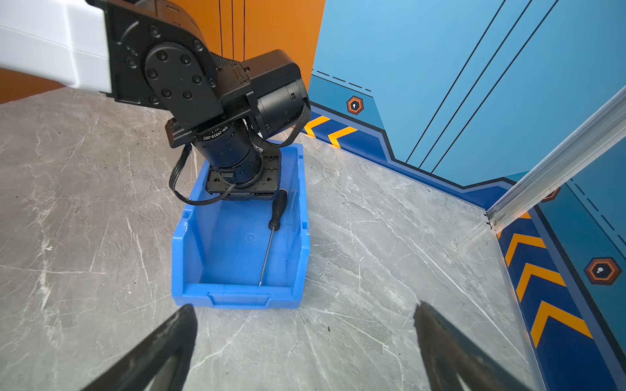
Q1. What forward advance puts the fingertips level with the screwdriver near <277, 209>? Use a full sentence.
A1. The approach depth from the fingertips to the screwdriver near <277, 209> is about 27 centimeters.

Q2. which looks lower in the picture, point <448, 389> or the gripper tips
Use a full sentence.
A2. In the picture, point <448, 389> appears lower than the gripper tips.

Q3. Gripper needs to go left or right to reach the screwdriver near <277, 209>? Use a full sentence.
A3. Measured against the claw, the screwdriver near <277, 209> lies left.

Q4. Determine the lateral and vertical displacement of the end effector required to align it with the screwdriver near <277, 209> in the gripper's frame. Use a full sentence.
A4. In the gripper's frame, pointing the fingers straight at the screwdriver near <277, 209> calls for a shift of 5 centimeters to the left and 12 centimeters down.

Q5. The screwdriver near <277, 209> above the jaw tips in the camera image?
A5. Yes.

